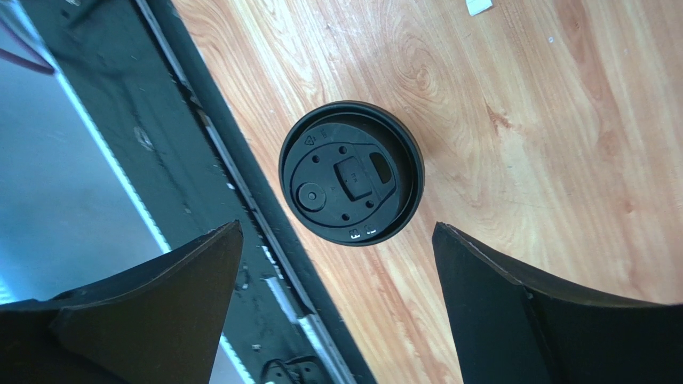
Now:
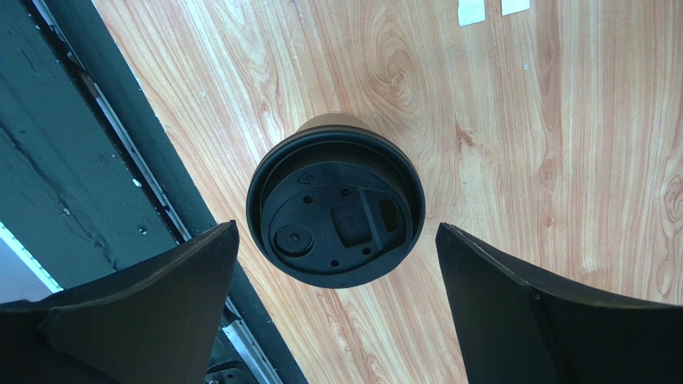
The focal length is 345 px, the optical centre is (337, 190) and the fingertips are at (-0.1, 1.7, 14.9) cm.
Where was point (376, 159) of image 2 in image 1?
[368, 122]
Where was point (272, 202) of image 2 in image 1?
[290, 164]
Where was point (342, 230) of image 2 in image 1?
[348, 187]
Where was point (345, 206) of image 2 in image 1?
[346, 163]
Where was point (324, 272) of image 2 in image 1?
[338, 225]
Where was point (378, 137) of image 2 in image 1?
[380, 110]
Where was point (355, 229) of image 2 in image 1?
[359, 185]
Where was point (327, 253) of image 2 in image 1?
[338, 207]
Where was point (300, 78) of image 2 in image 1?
[340, 87]
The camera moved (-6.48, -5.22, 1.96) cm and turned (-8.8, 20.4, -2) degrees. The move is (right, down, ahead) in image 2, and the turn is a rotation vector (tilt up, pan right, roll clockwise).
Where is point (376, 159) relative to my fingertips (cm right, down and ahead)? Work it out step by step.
In image 1: (368, 122)
Lens distortion: small
With the camera's turn undone = (368, 122) rotated by (8.8, -20.4, 2) degrees = (245, 60)
Parallax in x = 245 - 376 = -131 px
Pixels from centre = 245 - 337 = -92 px
Depth = (focal length · move right - pixels from centre · move ahead) / parallax = (345 · (-6.48) - (-92) · 1.96) / (-131) = (-2235.6 - (-180.32)) / (-131) = -2055.28 / (-131) = 15.7 cm
Right of the camera = (x - centre x) · depth / focal length = (376 - 337) · 15.7 / 345 = 1.8 cm
Down from the camera = (y - centre y) · depth / focal length = (159 - 190) · 15.7 / 345 = -1.4 cm
From the fingertips = (right, down, depth) - fingertips = (1.8, -1.4, 15.7) - (-0.1, 1.7, 14.9) = (1.9, -3.1, 0.8) cm
Between the fingers? no
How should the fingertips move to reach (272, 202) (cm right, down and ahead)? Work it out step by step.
In image 1: (290, 164)
Lens distortion: small
With the camera's turn undone = (290, 164) rotated by (8.8, -20.4, 2) degrees = (151, 98)
Parallax in x = 151 - 272 = -121 px
Pixels from centre = 151 - 337 = -186 px
Depth = (focal length · move right - pixels from centre · move ahead) / parallax = (345 · (-6.48) - (-186) · 1.96) / (-121) = (-2235.6 - (-364.56)) / (-121) = -1871.04 / (-121) = 15.5 cm
Right of the camera = (x - centre x) · depth / focal length = (272 - 337) · 15.5 / 345 = -2.9 cm
Down from the camera = (y - centre y) · depth / focal length = (202 - 190) · 15.5 / 345 = 0.5 cm
From the fingertips = (right, down, depth) - fingertips = (-2.9, 0.5, 15.5) - (-0.1, 1.7, 14.9) = (-2.8, -1.2, 0.6) cm
Between the fingers? maybe
